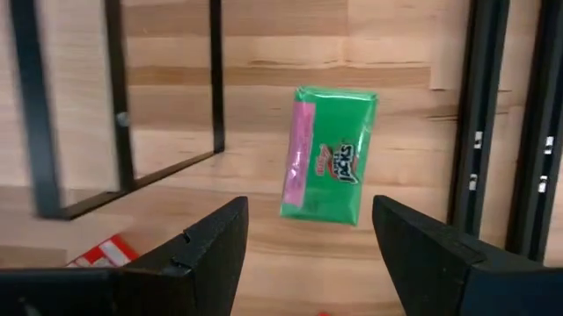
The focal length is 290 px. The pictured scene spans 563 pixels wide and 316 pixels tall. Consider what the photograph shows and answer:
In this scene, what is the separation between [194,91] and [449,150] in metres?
0.244

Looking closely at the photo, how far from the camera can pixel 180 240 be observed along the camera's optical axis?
0.233 feet

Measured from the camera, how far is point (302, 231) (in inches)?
11.22

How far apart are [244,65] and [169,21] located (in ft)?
0.266

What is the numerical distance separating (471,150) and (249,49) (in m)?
0.214

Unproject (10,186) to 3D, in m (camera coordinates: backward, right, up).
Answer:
(-0.307, -0.300, -0.031)

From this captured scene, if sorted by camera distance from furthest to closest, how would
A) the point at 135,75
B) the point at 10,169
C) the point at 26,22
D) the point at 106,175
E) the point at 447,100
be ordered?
the point at 10,169, the point at 135,75, the point at 447,100, the point at 106,175, the point at 26,22

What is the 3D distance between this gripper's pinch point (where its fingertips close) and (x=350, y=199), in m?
0.048

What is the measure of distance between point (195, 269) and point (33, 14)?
99mm

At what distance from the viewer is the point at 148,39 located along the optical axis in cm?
26.8

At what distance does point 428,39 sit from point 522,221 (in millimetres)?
178

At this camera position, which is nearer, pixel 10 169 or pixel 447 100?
pixel 447 100

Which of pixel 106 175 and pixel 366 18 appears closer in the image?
pixel 106 175

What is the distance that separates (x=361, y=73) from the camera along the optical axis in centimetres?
25.6

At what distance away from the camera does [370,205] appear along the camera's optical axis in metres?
0.276

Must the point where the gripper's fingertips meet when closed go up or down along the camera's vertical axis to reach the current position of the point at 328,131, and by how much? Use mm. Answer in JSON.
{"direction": "up", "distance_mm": 33}

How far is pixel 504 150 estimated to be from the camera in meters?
0.250

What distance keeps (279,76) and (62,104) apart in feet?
0.564

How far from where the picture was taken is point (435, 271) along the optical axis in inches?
2.66

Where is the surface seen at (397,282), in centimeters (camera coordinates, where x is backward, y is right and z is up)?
(-8.7, 3.4, -3.8)

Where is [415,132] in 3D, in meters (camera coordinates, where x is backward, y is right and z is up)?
(-0.260, 0.117, 0.024)

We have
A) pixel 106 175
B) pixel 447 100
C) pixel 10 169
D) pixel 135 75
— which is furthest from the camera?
pixel 10 169

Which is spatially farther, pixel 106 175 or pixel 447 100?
pixel 447 100

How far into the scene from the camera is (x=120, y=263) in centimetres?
28.0

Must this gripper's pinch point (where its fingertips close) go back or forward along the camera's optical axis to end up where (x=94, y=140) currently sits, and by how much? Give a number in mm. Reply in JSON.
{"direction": "forward", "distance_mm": 22}

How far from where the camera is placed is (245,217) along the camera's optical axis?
102 mm

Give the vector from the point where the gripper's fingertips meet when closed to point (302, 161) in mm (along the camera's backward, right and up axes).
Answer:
(-44, -3, 17)
